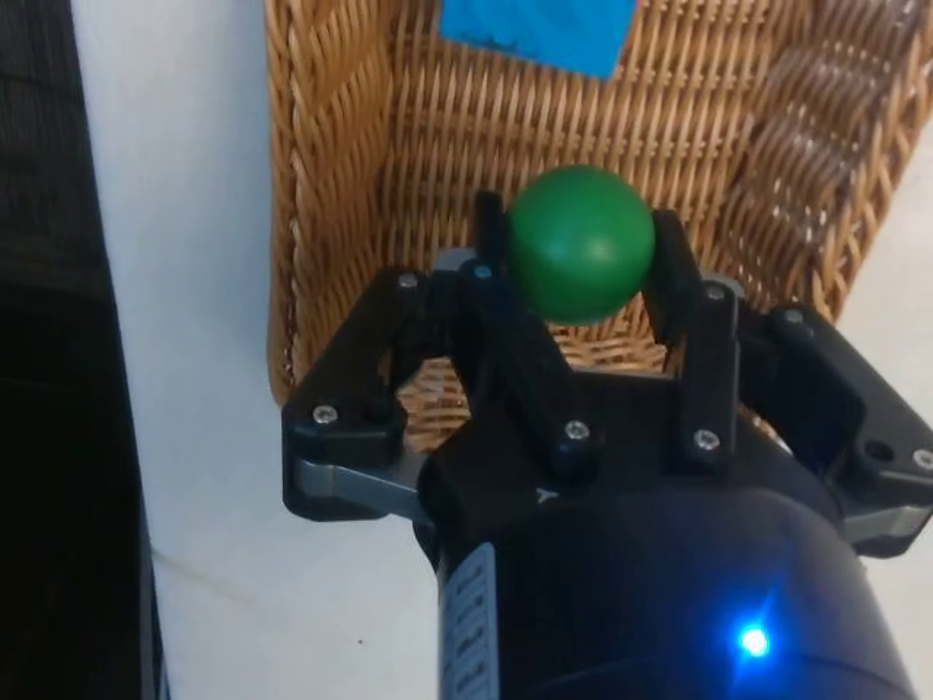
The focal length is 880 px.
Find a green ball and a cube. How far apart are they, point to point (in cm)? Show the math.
Green ball: pixel (580, 242), depth ≈ 19.7 cm
Cube: pixel (535, 31), depth ≈ 23.8 cm
Difference in the image plane ≈ 6.2 cm
Depth difference = 23.8 − 19.7 = 4.1 cm
Straight-line distance = √(difference in the image plane² + depth difference²) = √(6.2² + 4.1²) = 7.4 cm
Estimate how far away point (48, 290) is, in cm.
130.9
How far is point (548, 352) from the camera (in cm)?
15.7
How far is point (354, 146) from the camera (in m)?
0.30
